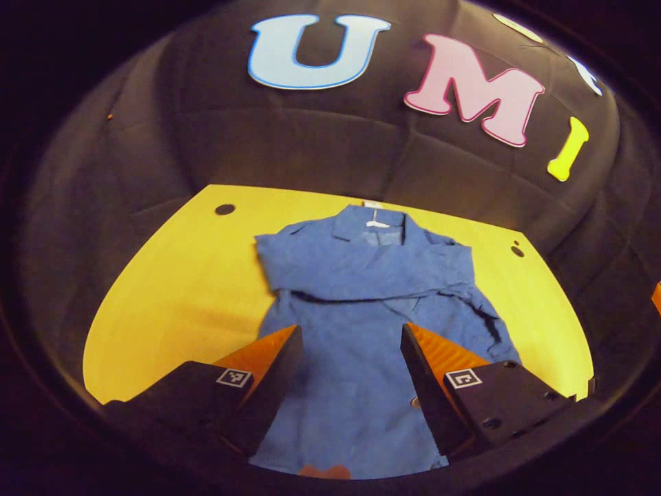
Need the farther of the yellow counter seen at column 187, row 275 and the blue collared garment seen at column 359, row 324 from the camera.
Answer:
The yellow counter, I'd say.
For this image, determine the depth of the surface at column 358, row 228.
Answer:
Estimated at 49.3 centimetres.
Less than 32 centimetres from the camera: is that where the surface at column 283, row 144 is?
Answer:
no
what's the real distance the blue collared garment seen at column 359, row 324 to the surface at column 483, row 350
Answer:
It's about 20.2 centimetres.
